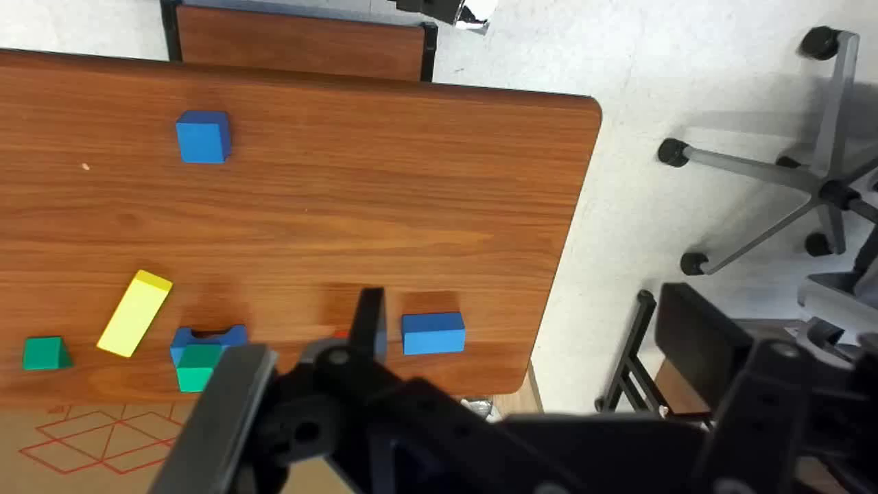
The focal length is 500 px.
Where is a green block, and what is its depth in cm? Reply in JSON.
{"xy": [199, 359], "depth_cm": 44.5}
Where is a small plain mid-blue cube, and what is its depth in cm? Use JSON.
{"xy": [202, 125], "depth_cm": 34.4}
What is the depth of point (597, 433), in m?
0.093
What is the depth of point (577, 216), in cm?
132.0
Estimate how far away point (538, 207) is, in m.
0.448
